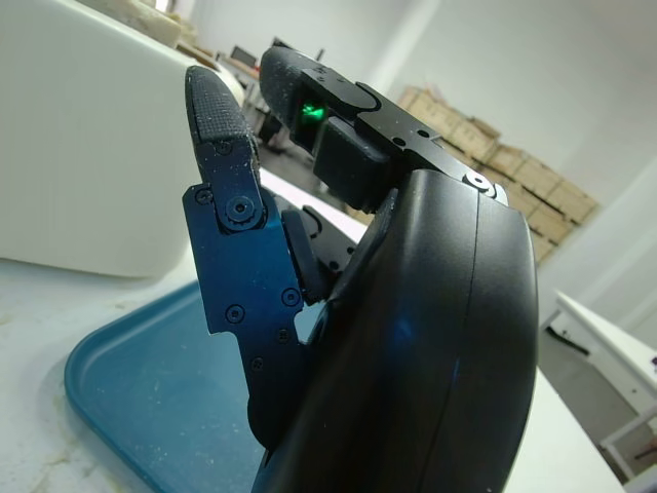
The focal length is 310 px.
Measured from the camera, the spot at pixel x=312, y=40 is 118in away.
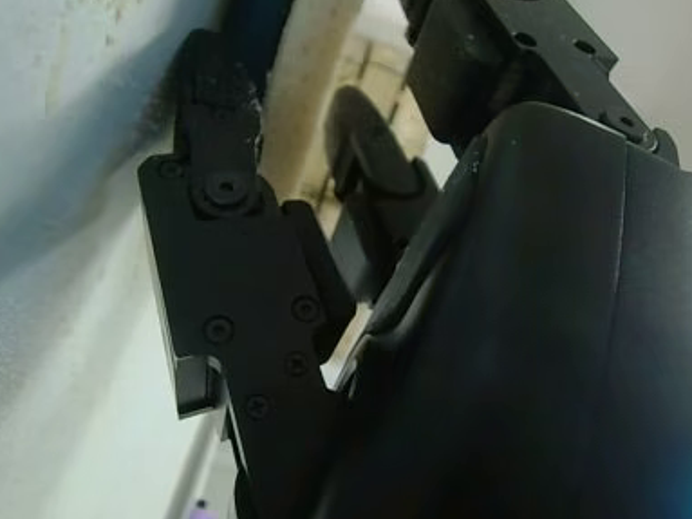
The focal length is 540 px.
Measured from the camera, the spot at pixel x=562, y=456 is 2in away.
